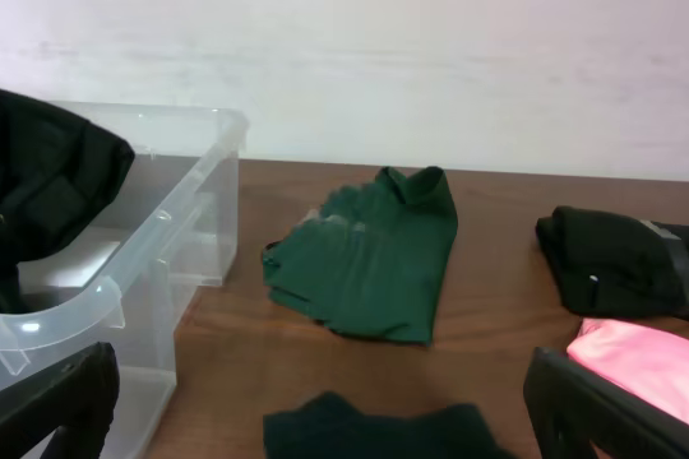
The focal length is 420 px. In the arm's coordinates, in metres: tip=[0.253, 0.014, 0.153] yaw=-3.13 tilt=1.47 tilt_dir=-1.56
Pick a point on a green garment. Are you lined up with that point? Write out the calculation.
Green garment: at (375, 260)
Going straight down, the gripper lands: below the picture
Error right in the picture: about 0.040 m
Error up in the picture: about 0.209 m
Picture right, in the arm's axes = (cos(yaw), sin(yaw)) = (cos(-3.13), sin(-3.13)) = (-1.000, -0.012)
Picture up, in the arm's axes = (-sin(yaw), cos(yaw)) = (0.012, -1.000)
Move = error right * picture right + error up * picture up = 0.040 * (-1.000, -0.012) + 0.209 * (0.012, -1.000) = (-0.037, -0.209) m
New position = tip + move = (0.253, 0.014) + (-0.037, -0.209) = (0.216, -0.195) m
Length of the move = sqrt((-0.037)^2 + (-0.209)^2) = 0.212 m
Lined up (within 0.02 m)? 0.212 >= 0.02, so no
